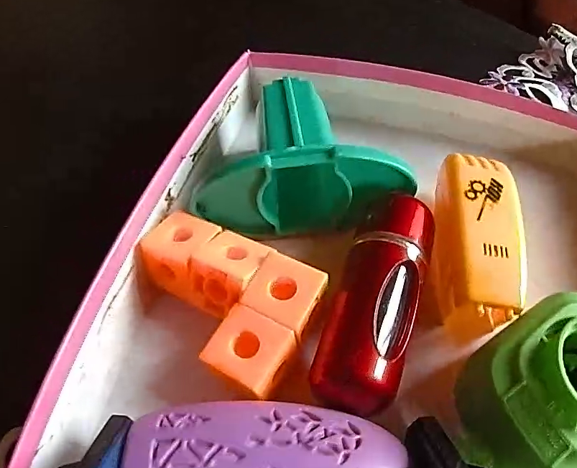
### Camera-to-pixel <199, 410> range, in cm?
9.8cm

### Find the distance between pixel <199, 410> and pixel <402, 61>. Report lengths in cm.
23.4cm

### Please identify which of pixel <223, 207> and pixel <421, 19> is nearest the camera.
pixel <223, 207>

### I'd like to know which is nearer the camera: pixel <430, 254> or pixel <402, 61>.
pixel <430, 254>

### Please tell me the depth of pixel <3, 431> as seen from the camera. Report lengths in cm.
11.9cm

